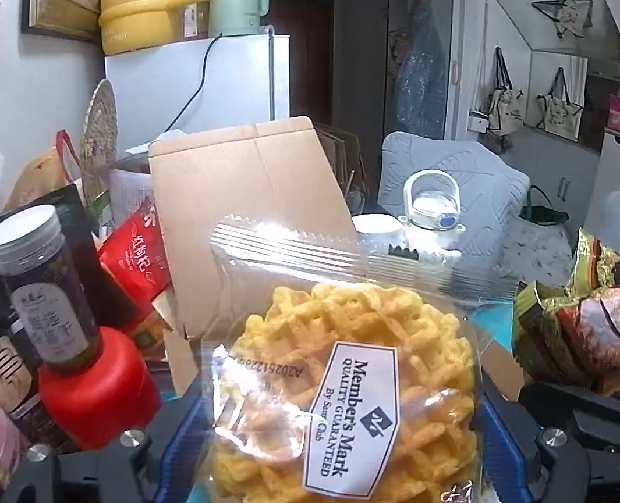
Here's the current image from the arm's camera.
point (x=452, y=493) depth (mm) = 75
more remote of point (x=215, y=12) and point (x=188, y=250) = point (x=215, y=12)
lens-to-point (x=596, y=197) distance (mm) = 1335
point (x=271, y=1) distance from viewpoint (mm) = 3047
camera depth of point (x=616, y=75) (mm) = 1569
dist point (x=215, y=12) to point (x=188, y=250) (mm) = 784
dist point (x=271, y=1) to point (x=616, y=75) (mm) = 3223
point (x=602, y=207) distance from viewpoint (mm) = 567
